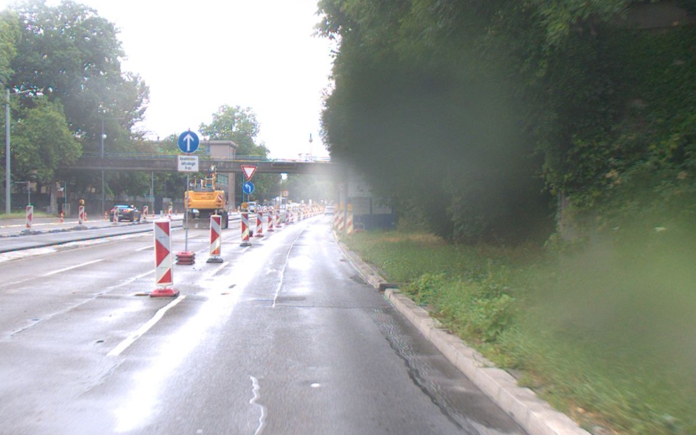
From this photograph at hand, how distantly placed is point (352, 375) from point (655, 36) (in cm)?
936

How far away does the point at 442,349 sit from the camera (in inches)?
442

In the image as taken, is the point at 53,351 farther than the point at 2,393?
Yes

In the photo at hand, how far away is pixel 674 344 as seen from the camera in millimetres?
8132

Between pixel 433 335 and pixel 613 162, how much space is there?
531 centimetres

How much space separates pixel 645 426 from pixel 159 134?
2256 centimetres

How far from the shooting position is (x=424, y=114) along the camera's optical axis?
26752mm

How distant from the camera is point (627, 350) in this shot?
834 centimetres

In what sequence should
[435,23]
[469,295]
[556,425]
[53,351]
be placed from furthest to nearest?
[435,23], [469,295], [53,351], [556,425]

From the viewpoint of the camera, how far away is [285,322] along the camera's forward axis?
13.8 m

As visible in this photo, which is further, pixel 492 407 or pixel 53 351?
pixel 53 351

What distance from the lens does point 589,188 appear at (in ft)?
54.0

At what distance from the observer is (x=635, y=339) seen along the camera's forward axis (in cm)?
855

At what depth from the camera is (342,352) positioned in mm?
10918

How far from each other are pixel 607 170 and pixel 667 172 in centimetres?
119

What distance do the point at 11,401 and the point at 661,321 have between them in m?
5.50

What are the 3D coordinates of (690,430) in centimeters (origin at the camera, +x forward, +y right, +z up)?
(584, 192, -114)

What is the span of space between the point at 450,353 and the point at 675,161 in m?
6.04

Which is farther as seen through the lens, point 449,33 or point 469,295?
point 449,33

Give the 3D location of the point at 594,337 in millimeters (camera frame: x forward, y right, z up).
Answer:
(8897, 2107, -985)

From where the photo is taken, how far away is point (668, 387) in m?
6.33

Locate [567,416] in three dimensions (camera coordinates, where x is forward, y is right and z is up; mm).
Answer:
(6991, 1475, -1280)

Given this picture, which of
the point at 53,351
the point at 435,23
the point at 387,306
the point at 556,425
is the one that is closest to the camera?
the point at 556,425
